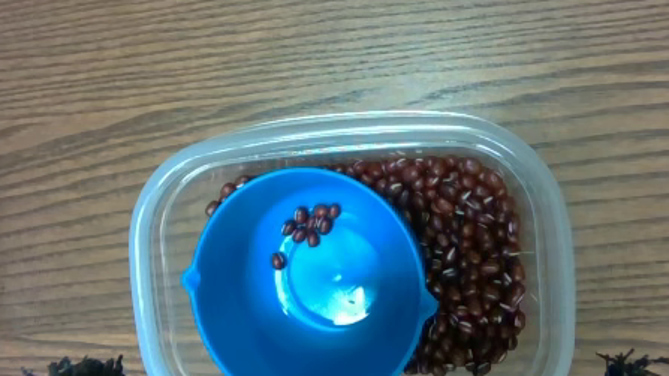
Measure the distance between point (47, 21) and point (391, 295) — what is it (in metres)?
0.235

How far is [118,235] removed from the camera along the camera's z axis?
10.58 inches

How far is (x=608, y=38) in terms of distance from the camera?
0.708 feet

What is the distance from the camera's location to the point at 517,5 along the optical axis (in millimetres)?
224

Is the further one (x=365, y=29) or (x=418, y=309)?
(x=365, y=29)

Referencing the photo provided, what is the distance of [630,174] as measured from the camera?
215mm

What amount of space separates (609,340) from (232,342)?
6.80 inches

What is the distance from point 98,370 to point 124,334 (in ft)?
0.665

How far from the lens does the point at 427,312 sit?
0.162 metres

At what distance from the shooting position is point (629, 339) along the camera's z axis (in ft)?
0.710

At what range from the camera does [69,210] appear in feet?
0.901

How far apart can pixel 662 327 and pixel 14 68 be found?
359 millimetres

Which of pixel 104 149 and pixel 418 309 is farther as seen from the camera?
pixel 104 149

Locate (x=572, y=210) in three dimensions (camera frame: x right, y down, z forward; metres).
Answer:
(0.112, 0.011, 0.220)

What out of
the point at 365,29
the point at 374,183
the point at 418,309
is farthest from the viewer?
the point at 365,29

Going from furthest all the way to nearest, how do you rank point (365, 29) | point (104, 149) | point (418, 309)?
1. point (104, 149)
2. point (365, 29)
3. point (418, 309)

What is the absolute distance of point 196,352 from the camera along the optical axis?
7.92 inches

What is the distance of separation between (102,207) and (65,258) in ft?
0.123

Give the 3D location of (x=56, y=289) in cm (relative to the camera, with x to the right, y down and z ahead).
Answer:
(-15.5, 5.7, 27.8)

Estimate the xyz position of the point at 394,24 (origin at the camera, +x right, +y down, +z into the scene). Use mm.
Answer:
(29, -78, 235)

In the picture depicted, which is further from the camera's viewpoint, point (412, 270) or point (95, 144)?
point (95, 144)

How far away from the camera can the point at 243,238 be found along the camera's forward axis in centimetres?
20.2

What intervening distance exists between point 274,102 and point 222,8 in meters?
0.055
